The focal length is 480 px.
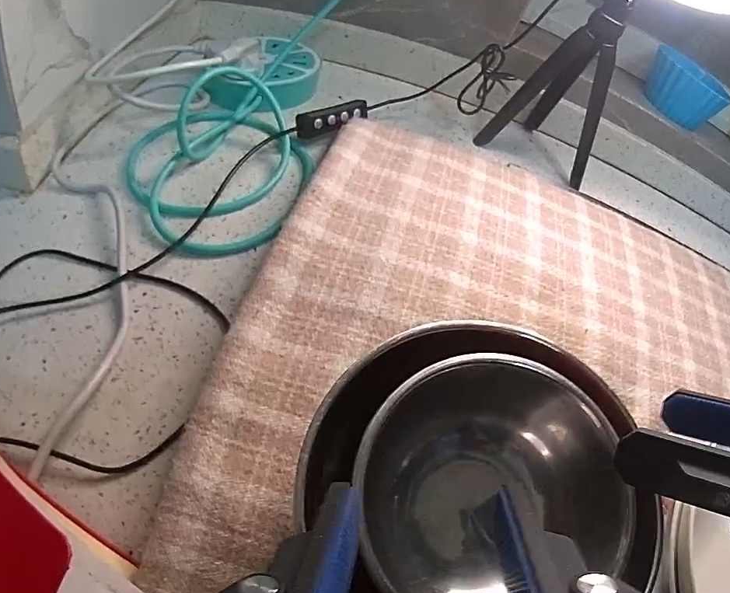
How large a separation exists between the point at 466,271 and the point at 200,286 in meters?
0.170

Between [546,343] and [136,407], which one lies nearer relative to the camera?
[546,343]

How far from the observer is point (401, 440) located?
0.536 feet

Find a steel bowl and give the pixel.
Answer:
(499,494)

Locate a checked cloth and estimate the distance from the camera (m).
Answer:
(514, 244), 0.326 m

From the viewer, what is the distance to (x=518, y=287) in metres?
0.303

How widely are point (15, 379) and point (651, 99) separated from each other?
2.190 feet

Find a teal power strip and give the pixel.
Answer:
(264,65)

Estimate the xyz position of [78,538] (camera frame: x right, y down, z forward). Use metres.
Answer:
(-0.129, 0.096, 0.160)

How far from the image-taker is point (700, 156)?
1.538 ft

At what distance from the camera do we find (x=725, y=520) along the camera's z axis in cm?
19.8

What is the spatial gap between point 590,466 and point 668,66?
0.505 metres

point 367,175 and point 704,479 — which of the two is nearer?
point 704,479

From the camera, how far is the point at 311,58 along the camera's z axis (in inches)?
17.41

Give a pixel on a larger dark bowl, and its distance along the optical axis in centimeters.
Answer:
[327,430], 15.2 centimeters

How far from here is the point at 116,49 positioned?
0.367 meters

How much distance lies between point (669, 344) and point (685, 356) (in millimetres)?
17

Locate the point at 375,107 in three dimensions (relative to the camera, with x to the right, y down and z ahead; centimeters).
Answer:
(0.5, -17.5, 41.8)

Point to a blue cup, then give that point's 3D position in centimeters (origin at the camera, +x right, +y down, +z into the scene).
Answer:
[686, 84], at (34.9, -26.2, 41.8)

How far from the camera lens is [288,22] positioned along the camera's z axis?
0.474 meters

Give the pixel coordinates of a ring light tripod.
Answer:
(603, 40)

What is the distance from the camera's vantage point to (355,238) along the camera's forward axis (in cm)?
29.8

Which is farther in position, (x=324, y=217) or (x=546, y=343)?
(x=324, y=217)
